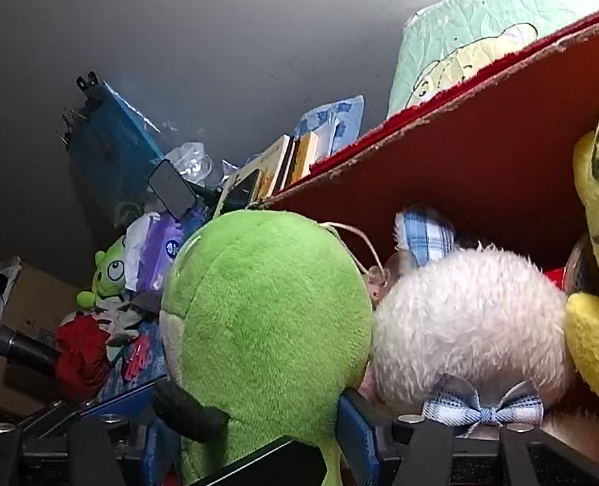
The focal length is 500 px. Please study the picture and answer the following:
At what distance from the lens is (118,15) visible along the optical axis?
25.45 inches

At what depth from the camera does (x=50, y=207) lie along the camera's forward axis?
3.935 ft

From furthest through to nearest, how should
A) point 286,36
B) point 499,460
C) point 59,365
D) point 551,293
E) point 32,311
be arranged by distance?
point 32,311, point 59,365, point 286,36, point 551,293, point 499,460

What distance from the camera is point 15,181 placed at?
1128mm

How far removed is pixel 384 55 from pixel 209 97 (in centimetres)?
28.9

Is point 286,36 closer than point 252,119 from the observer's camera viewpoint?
Yes

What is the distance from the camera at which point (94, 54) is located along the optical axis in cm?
72.0

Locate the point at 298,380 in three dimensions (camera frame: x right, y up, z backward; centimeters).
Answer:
(0.0, -4.1, -14.5)

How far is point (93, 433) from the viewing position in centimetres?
8.3

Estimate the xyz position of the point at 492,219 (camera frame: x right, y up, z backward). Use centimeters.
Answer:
(9.0, 1.2, -22.2)

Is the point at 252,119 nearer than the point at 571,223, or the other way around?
the point at 571,223

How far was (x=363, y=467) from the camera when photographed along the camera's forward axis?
3.75 inches

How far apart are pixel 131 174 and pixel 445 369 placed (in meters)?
0.772

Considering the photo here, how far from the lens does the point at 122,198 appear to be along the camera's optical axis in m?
0.869

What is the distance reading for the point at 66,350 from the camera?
79.4cm

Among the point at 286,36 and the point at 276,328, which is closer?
the point at 276,328

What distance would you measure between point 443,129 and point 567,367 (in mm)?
104

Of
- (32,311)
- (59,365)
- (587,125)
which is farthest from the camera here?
(32,311)

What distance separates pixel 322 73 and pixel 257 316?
584 millimetres

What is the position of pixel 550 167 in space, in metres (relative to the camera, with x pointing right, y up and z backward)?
(0.105, 0.033, -0.189)

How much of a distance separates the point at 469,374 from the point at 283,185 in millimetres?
439

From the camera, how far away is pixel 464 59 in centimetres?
42.4
